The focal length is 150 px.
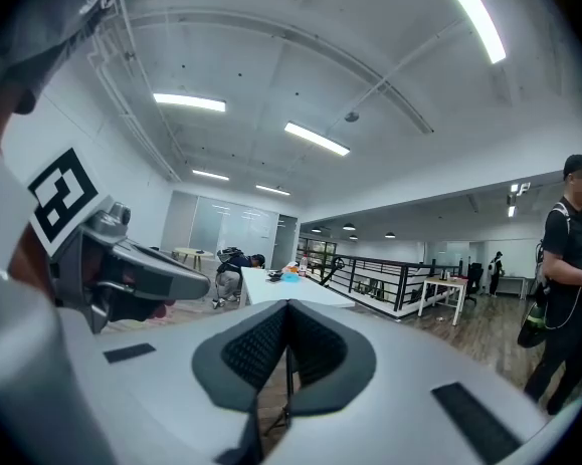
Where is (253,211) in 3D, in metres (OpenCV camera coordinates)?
(-1.519, -0.861, 6.063)

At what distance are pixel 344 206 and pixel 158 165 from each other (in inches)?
251.51

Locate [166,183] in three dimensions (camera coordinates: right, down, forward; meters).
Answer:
(-4.855, -1.890, 4.742)

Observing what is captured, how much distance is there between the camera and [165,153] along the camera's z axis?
3840mm

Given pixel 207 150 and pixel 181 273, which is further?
pixel 207 150

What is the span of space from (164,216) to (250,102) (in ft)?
17.457

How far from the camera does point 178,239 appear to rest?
516.5cm

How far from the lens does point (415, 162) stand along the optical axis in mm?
2286

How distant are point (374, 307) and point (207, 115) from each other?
19.013ft

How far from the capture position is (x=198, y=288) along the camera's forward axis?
0.143 metres

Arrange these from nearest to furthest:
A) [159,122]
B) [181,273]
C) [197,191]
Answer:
[181,273]
[159,122]
[197,191]

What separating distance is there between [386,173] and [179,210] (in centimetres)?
702.5

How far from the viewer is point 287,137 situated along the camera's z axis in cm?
353.4

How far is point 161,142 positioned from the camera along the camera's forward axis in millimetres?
3401

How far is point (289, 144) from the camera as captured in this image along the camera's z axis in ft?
12.454

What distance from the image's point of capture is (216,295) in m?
2.399

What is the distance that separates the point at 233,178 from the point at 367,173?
5.041 meters

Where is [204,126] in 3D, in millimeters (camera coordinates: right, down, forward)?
(-2373, -2926, 3295)

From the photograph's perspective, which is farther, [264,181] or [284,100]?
[264,181]

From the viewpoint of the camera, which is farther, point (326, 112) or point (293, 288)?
point (326, 112)

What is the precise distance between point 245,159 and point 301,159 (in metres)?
2.005

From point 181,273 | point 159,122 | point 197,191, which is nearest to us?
point 181,273

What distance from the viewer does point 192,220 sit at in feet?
17.622
